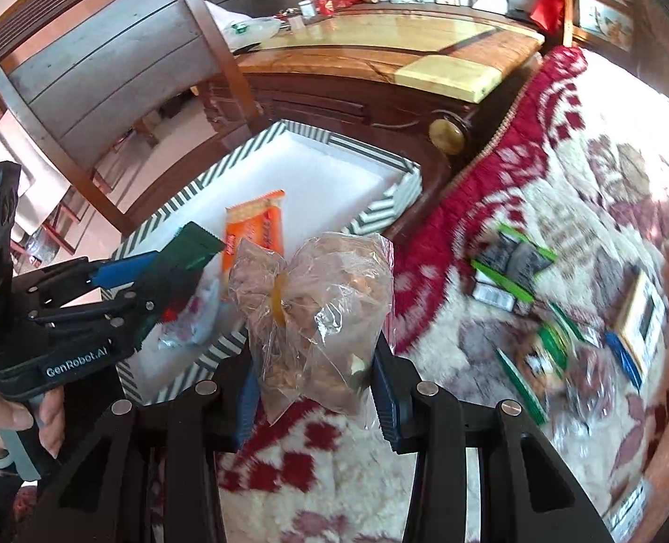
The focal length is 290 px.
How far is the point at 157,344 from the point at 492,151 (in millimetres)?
456

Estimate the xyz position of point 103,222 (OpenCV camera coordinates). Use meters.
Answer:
(-1.333, -0.286, 1.265)

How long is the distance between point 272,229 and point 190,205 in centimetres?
15.5

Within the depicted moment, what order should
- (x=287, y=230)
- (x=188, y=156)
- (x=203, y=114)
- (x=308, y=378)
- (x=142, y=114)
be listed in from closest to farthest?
(x=308, y=378)
(x=287, y=230)
(x=142, y=114)
(x=188, y=156)
(x=203, y=114)

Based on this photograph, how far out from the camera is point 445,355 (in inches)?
7.57

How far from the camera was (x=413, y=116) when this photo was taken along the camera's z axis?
0.525m

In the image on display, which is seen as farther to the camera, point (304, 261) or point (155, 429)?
point (304, 261)

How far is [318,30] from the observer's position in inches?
32.82

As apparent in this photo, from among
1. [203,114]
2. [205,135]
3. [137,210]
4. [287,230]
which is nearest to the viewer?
[287,230]

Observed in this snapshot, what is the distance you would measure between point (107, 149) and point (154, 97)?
116 mm

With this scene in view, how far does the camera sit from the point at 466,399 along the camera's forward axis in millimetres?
164

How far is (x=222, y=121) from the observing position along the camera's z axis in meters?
1.268

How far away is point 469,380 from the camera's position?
176 millimetres

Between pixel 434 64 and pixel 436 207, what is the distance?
1.214 feet

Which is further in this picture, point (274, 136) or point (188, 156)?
point (188, 156)

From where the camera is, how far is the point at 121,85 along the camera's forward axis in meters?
0.293

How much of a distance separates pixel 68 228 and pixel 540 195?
2.409 metres

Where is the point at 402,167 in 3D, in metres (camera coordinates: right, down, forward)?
(0.066, -0.099, 0.258)

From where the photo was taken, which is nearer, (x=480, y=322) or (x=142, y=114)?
(x=480, y=322)

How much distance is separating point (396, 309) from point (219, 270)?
0.525 ft

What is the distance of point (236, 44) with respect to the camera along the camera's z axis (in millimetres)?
858

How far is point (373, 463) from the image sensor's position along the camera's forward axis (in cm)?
16.6

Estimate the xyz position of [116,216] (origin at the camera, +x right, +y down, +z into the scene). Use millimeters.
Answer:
(-366, -93, 381)
